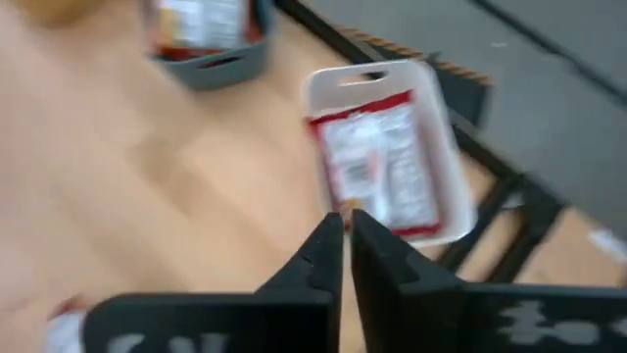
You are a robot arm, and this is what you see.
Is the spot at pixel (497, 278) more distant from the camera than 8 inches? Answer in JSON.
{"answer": true}
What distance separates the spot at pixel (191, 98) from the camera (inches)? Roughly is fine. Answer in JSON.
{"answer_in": 16}
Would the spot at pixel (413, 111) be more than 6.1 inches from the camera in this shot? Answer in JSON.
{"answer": true}
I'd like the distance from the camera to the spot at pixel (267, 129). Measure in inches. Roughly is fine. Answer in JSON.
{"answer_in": 16}
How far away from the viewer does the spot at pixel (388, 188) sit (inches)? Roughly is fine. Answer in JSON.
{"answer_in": 12}
